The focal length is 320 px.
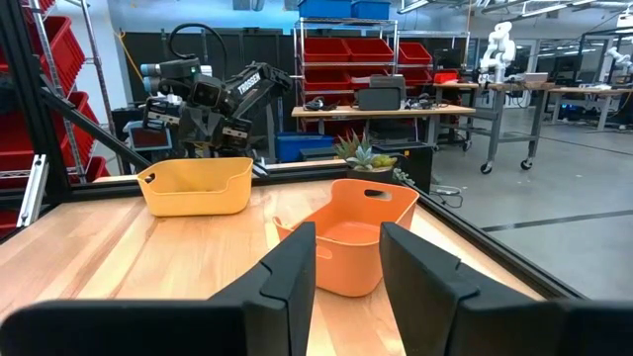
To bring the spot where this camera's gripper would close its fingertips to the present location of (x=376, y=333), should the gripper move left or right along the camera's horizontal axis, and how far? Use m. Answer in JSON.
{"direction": "right", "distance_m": 0.048}

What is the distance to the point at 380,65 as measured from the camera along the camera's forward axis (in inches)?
132.70

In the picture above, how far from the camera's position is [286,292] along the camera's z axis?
61mm

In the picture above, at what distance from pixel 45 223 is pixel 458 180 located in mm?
3251

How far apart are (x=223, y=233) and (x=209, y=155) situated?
23.9cm

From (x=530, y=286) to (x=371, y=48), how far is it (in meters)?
3.376

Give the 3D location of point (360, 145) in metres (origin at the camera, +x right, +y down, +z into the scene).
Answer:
(0.088, -0.069, 0.656)

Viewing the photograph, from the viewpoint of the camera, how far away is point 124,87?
3.807m

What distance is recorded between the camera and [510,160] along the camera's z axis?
3808 mm

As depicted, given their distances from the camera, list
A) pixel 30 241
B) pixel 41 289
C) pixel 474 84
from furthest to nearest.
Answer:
pixel 474 84
pixel 30 241
pixel 41 289

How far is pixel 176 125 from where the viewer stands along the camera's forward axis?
56.7 cm

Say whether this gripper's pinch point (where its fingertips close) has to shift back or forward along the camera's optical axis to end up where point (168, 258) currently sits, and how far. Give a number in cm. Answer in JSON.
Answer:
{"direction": "forward", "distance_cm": 34.6}

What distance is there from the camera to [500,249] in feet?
1.410

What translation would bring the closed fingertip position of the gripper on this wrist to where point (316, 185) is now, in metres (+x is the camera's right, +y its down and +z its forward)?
(-0.013, -0.006, 0.642)

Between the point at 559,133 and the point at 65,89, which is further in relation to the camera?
the point at 559,133

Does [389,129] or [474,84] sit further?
[474,84]

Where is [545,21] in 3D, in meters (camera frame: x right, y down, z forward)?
(3.180, -2.209, 4.435)

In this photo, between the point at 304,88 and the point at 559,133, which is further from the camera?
the point at 559,133

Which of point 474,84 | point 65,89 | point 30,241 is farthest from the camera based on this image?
point 474,84

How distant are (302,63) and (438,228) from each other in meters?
3.079

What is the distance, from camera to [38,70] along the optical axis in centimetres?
59.0

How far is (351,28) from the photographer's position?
3492mm

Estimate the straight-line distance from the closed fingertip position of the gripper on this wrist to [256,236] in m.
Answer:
0.426

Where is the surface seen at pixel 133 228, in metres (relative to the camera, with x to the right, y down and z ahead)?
(-0.315, 0.084, 0.547)

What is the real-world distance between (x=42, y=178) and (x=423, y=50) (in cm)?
363.7

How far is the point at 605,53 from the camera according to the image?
4308mm

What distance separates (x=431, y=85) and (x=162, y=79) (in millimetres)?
3434
